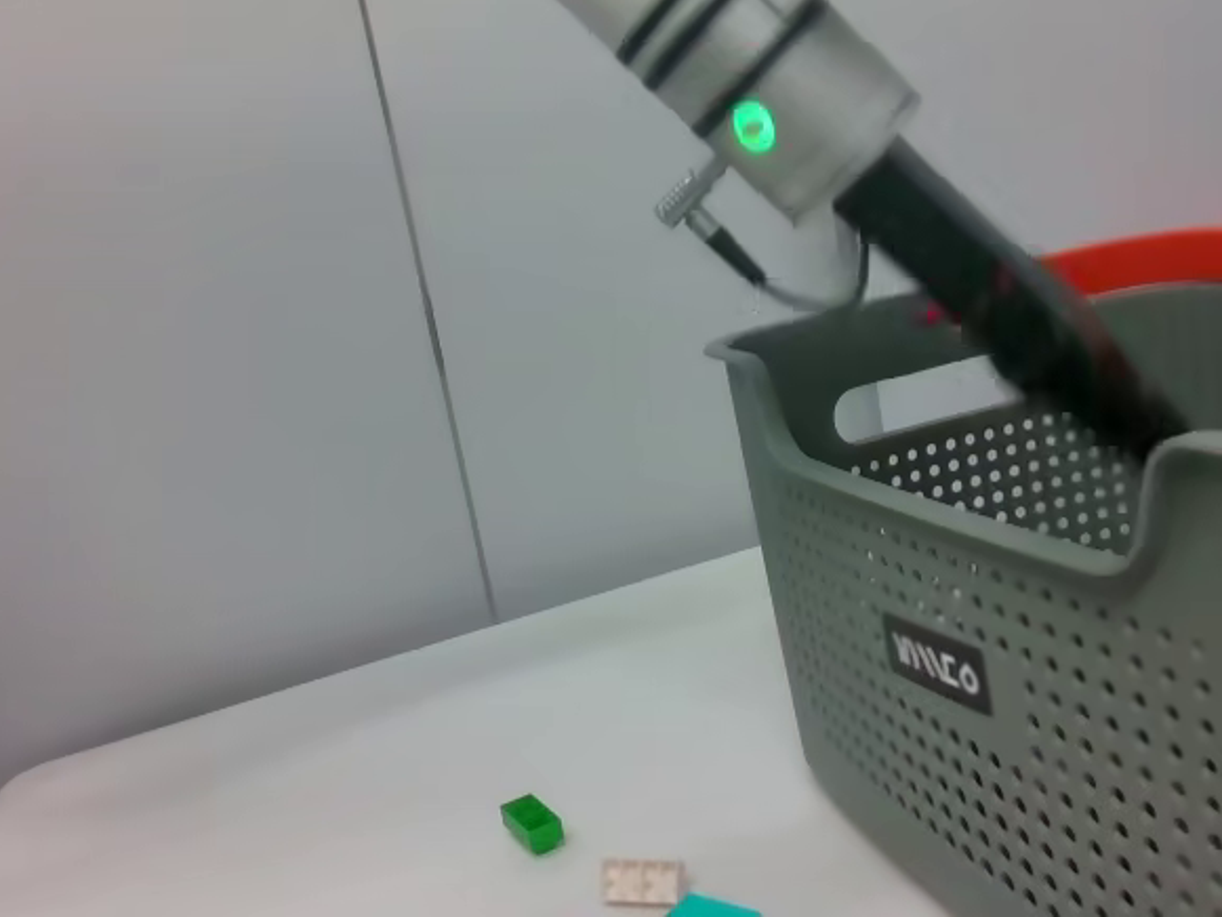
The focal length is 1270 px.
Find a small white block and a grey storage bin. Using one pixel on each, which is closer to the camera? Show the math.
Small white block: pixel (634, 884), depth ≈ 52.2 cm
Grey storage bin: pixel (1008, 659), depth ≈ 37.2 cm
Comparison: 37.2 < 52.2
Answer: grey storage bin
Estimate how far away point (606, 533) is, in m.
0.907
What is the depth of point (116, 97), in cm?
77.1
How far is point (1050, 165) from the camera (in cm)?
77.5
